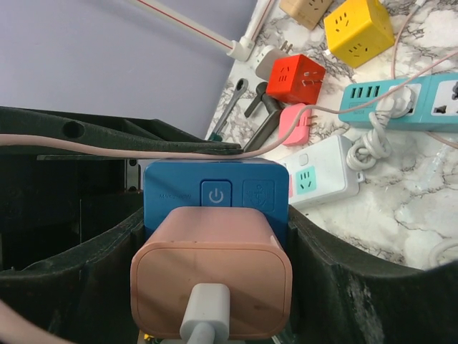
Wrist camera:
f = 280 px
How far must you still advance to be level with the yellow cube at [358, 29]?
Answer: 10.4 inches
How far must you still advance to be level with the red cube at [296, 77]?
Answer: 11.4 inches
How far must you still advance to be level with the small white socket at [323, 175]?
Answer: 6.0 inches
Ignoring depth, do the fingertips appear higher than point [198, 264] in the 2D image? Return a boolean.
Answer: True
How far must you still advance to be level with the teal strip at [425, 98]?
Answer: 6.0 inches
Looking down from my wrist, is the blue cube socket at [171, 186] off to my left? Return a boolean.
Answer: True
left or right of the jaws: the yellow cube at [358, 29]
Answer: Right
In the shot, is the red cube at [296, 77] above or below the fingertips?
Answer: Above
